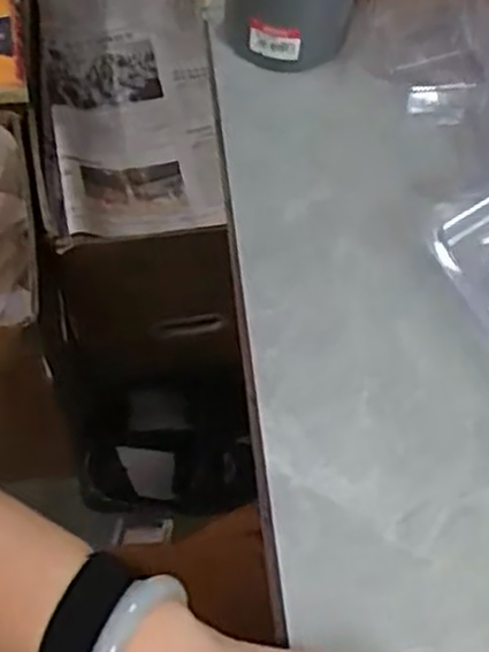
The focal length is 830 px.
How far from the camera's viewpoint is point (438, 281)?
0.473 metres

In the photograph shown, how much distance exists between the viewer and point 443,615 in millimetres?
392

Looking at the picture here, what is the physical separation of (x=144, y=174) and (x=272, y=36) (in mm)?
450

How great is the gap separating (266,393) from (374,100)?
210 mm

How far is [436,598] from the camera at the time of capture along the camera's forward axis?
395mm

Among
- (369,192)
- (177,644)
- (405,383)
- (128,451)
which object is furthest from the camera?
(128,451)

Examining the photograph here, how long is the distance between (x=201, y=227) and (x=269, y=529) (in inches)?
20.50

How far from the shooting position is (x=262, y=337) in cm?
45.3

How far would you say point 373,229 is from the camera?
48.7 cm

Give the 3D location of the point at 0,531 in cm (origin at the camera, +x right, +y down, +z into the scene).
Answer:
(-10.7, 8.9, 36.8)

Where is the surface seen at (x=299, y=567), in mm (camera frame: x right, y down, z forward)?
(26, 112, 398)

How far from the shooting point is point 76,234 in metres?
0.873

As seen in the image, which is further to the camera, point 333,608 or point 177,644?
point 333,608

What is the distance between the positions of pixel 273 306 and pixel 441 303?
0.312ft

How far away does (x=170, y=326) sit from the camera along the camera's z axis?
3.611 feet

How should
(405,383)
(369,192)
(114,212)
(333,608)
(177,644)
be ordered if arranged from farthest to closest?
(114,212)
(369,192)
(405,383)
(333,608)
(177,644)

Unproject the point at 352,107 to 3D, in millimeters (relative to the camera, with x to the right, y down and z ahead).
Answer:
(68, -138, 516)

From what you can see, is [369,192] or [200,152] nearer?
[369,192]

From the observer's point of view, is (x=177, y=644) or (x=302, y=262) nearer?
(x=177, y=644)

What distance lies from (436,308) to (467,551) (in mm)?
131

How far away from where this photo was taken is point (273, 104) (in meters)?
0.522

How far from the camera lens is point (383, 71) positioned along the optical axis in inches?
20.36

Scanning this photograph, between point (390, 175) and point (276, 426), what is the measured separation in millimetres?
177
